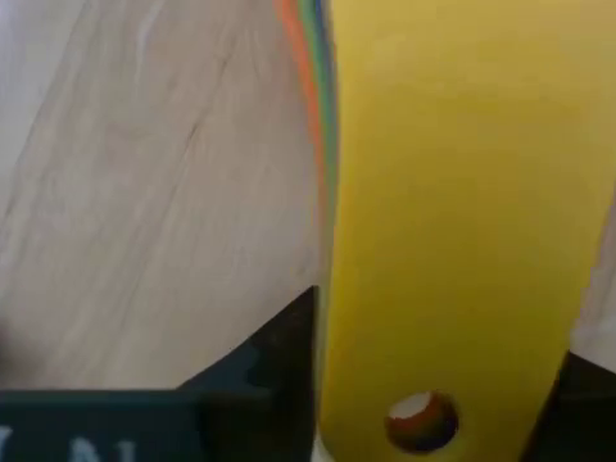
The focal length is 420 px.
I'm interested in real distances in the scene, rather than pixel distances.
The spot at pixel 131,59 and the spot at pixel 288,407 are 4 in apart.
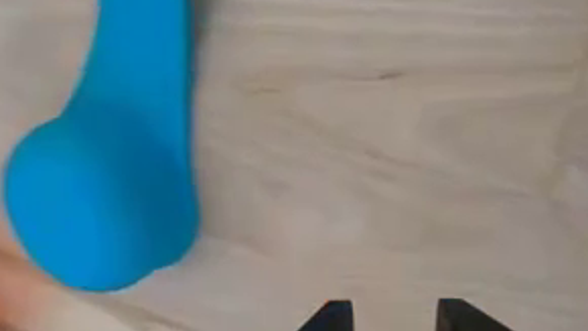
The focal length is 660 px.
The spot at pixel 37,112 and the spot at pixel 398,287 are 6 in apart.
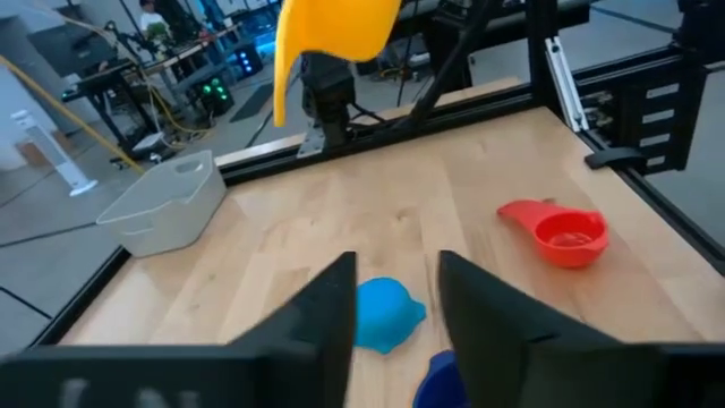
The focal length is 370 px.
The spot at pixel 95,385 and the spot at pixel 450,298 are 3 in apart.
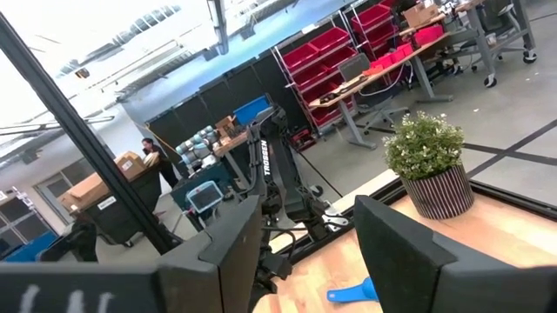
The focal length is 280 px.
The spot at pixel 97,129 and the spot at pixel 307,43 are 145 in apart.
